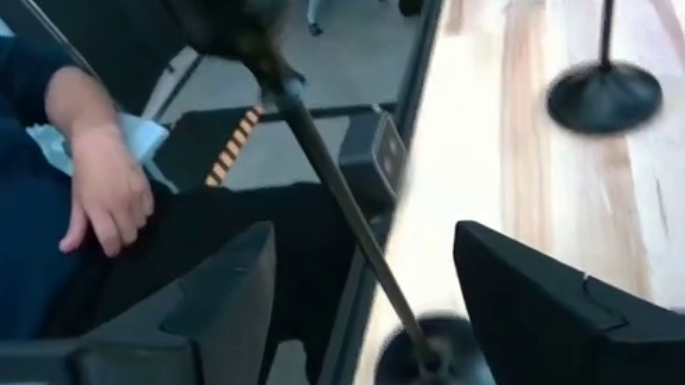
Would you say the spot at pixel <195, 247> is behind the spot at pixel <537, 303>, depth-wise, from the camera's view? yes
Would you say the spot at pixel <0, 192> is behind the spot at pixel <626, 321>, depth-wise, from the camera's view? yes
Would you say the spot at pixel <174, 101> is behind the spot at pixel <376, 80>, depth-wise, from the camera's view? yes
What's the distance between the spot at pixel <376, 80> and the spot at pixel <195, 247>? around 1494 millimetres
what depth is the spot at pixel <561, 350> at around 70 millimetres
